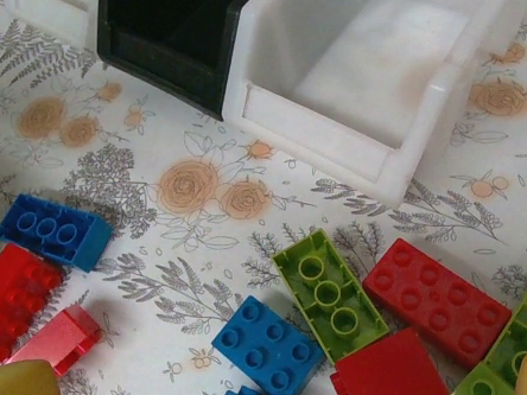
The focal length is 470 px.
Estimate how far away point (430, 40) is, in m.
0.32
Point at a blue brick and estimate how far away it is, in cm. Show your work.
Location: (272, 352)
Edges: (229, 321), (307, 381)
Size in the image = sqrt((307 - 229)**2 + (381 - 321)**2) = 98 px
Actual size ~ 4.9 cm
Distance = focal length * actual size / size in the image = 470 * 4.9 / 98 = 23.5 cm
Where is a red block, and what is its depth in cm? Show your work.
Location: (454, 314)
Edges: (376, 264), (493, 342)
Size in the image = sqrt((493 - 376)**2 + (342 - 264)**2) = 141 px
Actual size ~ 6.3 cm
Distance = focal length * actual size / size in the image = 470 * 6.3 / 141 = 21.0 cm
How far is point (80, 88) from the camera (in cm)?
36.4
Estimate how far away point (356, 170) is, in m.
0.24
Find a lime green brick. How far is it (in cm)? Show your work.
Location: (343, 318)
Edges: (301, 311), (357, 279)
Size in the image = sqrt((357 - 301)**2 + (311 - 279)**2) = 64 px
Actual size ~ 3.2 cm
Distance = focal length * actual size / size in the image = 470 * 3.2 / 64 = 23.5 cm
